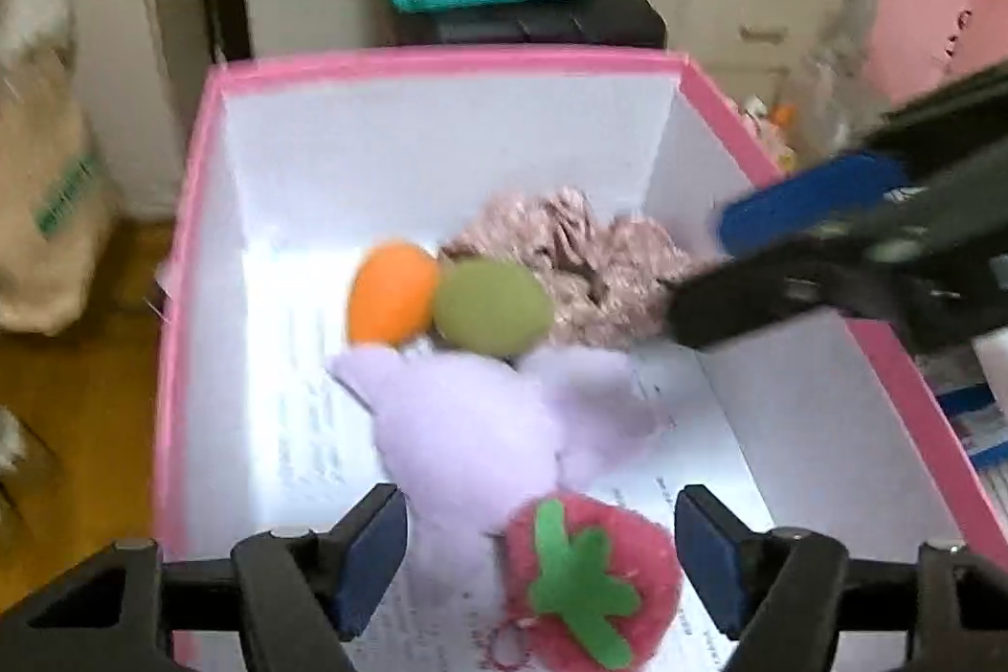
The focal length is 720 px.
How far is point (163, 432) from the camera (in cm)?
15.2
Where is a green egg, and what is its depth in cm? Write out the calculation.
Position in the image: (494, 309)
Edge pixels: (436, 296), (552, 319)
Span in the image = √((552 - 436)² + (319 - 296)²) = 118 px
True span ≈ 4.7 cm
Distance from the camera = focal length × true span / span in the image = 720 × 4.7 / 118 = 28.7 cm
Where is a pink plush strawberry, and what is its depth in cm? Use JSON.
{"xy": [595, 577], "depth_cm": 21.4}
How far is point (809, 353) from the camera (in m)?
0.239
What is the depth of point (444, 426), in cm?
24.9
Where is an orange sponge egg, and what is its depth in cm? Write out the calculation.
Position in the image: (398, 275)
Edge pixels: (353, 288), (431, 304)
Span in the image = √((431 - 353)² + (304 - 288)²) = 80 px
True span ≈ 3.4 cm
Distance from the camera = focal length × true span / span in the image = 720 × 3.4 / 80 = 30.6 cm
